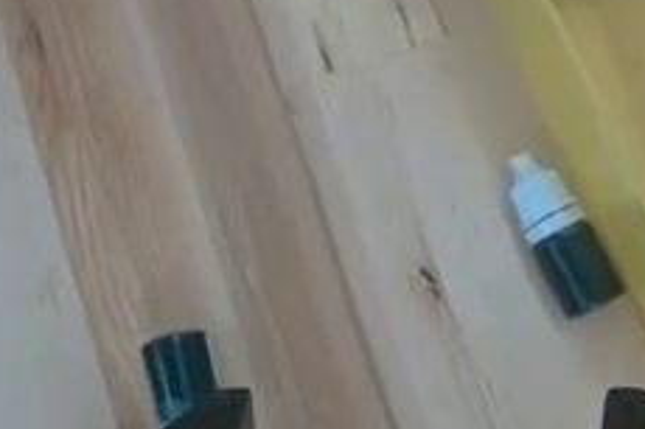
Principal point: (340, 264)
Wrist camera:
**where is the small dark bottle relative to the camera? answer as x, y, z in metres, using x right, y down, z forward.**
0.062, -0.008, 0.251

